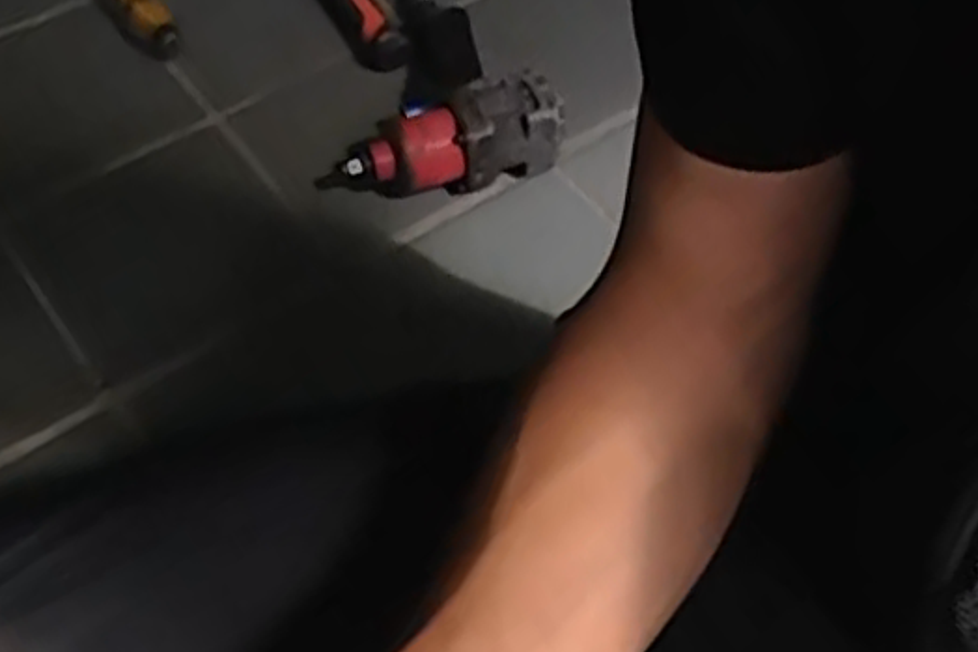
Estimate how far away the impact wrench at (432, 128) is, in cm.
97.9
